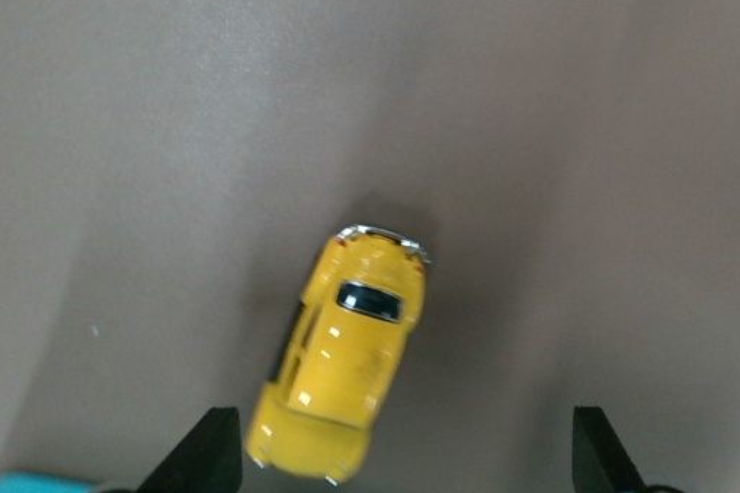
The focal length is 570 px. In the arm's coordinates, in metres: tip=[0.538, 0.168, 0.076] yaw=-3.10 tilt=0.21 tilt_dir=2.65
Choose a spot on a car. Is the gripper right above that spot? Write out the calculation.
Car: pixel (338, 359)
Spot straight below the gripper: (391, 340)
Error right in the picture ≈ -0.020 m
Error up in the picture ≈ -0.005 m
Picture right, in the arm's axes = (cos(yaw), sin(yaw)) = (cos(-3.10), sin(-3.10)) = (-0.999, -0.042)
Picture up, in the arm's axes = (-sin(yaw), cos(yaw)) = (0.042, -0.999)
Move = error right * picture right + error up * picture up = -0.020 * (-0.999, -0.042) + (-0.005) * (0.042, -0.999) = (0.020, 0.006) m
New position = tip + move = (0.538, 0.168) + (0.020, 0.006) = (0.558, 0.174) m
Length of the move = sqrt(0.020^2 + 0.006^2) = 0.021 m
Lined up (within 0.02 m)? 0.021 >= 0.02, so no
